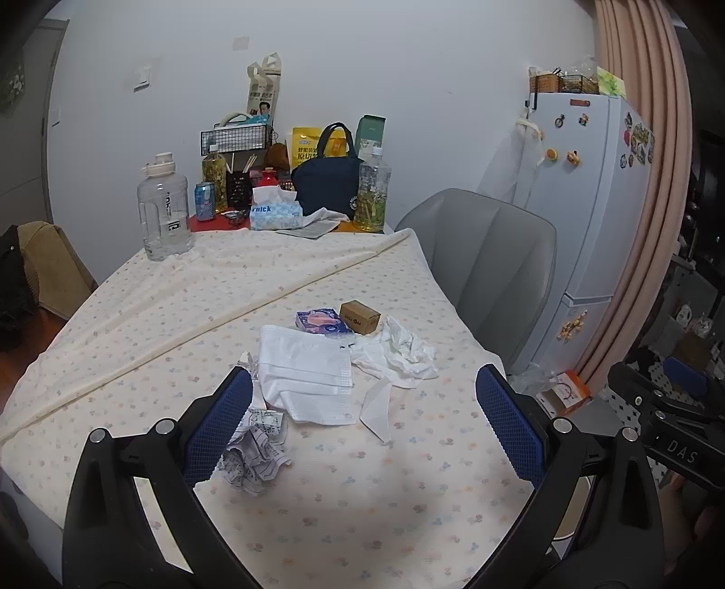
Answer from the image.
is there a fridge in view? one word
Yes

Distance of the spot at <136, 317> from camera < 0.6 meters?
yes

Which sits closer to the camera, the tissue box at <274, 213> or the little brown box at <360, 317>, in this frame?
the little brown box

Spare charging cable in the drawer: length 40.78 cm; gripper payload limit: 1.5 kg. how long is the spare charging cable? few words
40.78 cm

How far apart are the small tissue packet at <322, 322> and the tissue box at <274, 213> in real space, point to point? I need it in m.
0.427 meters

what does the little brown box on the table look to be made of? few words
Cardboard

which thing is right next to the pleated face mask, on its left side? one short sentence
Crumpled paper is to the left of the face mask.

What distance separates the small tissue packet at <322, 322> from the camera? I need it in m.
0.350 meters

